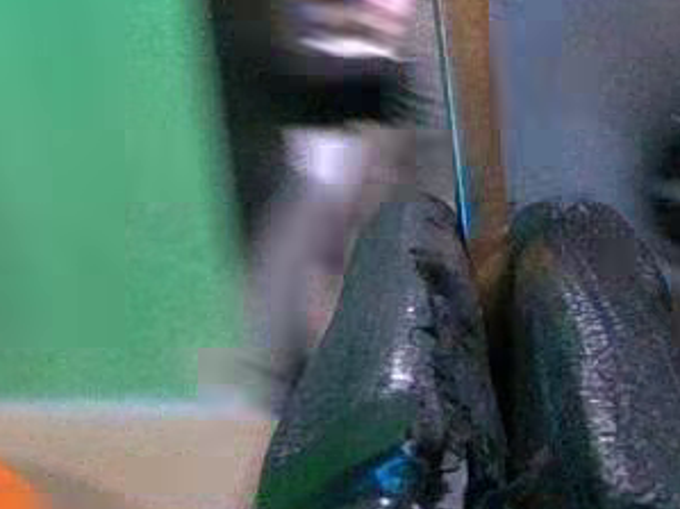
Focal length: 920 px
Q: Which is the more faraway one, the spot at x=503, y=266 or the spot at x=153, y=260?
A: The spot at x=153, y=260
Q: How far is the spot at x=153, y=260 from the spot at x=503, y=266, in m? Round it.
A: 0.36 m
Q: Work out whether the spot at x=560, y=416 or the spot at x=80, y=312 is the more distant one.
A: The spot at x=80, y=312
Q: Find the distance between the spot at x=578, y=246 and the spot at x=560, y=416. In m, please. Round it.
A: 0.02 m
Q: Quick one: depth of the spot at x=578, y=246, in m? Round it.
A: 0.08 m
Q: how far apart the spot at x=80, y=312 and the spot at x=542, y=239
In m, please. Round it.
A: 0.39 m
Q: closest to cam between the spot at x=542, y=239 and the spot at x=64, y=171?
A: The spot at x=542, y=239
